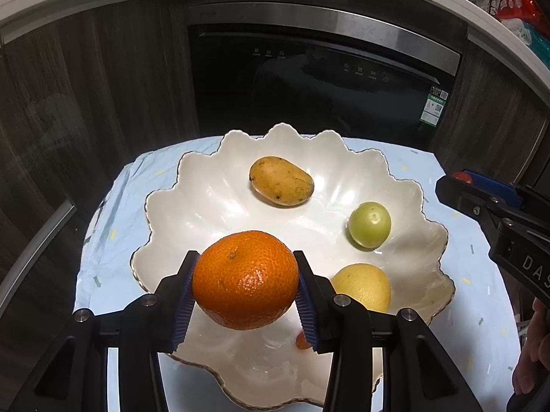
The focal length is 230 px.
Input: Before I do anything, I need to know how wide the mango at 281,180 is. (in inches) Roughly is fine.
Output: Roughly 2in
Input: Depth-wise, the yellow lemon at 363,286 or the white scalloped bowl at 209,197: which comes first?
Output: The yellow lemon
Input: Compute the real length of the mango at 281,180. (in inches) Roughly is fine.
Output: Roughly 3in
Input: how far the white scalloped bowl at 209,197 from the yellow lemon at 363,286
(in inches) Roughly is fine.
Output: Roughly 7in
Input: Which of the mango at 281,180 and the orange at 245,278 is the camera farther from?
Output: The mango
